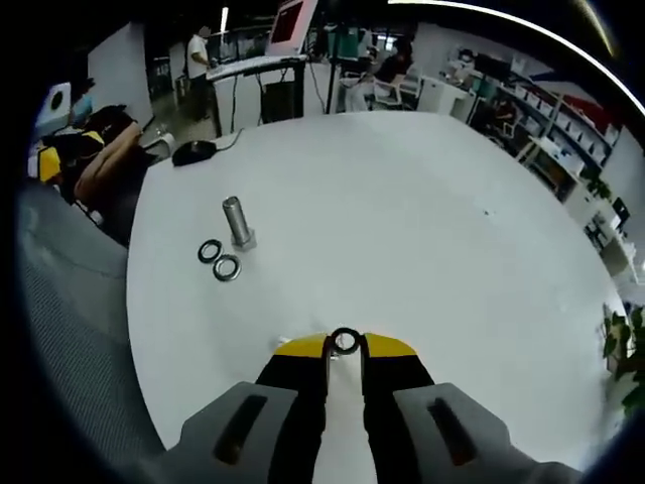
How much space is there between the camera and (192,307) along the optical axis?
0.622 feet

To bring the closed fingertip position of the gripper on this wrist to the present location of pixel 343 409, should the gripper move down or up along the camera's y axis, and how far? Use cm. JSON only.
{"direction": "down", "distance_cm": 9.5}

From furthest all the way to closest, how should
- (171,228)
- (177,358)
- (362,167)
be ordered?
(362,167), (171,228), (177,358)

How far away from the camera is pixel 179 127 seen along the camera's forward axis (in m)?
2.293

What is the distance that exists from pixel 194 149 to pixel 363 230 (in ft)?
1.268

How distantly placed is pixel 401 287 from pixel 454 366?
0.112 m

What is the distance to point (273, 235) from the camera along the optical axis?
261mm

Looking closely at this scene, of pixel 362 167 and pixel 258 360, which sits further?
pixel 362 167

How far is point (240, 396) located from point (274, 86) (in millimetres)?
2128

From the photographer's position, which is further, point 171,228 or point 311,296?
point 171,228

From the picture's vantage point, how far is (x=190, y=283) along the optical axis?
0.206m

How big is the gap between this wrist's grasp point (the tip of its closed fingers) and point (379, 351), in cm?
4.5

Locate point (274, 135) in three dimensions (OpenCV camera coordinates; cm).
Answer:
(-14.4, -24.6, 44.1)

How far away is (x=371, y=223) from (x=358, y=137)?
0.280 m

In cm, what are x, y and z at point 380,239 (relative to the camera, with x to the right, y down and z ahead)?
(5.7, -0.2, 27.2)

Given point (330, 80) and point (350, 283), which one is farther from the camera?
point (330, 80)

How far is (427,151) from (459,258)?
321mm

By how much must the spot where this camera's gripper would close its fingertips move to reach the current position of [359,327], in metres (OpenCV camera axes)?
(0.012, 0.030, 0.072)

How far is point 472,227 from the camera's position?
30.8 cm

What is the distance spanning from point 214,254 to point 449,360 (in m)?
0.299

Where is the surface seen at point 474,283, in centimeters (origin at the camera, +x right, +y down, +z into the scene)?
(18.6, 5.7, 24.1)

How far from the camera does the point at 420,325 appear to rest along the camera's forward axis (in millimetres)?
204

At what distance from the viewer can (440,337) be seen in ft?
0.642

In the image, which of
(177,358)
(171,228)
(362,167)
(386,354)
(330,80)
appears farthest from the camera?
(330,80)

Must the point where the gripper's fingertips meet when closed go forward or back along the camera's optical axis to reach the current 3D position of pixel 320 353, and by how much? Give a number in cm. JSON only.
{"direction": "back", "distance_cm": 4.2}

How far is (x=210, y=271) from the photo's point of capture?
0.721 ft

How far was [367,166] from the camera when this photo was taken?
0.378 metres
